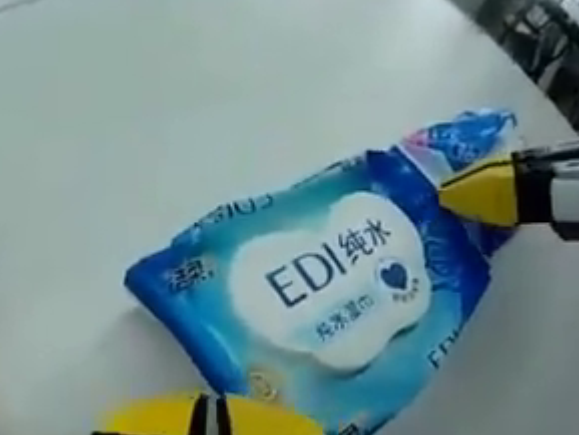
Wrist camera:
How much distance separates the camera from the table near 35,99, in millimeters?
213 millimeters
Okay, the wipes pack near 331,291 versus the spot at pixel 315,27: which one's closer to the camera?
the wipes pack near 331,291
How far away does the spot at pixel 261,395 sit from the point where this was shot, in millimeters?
147 millimeters
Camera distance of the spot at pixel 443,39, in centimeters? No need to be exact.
46 centimeters
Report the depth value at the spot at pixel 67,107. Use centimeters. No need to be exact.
22 centimeters
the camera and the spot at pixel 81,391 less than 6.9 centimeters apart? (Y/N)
N
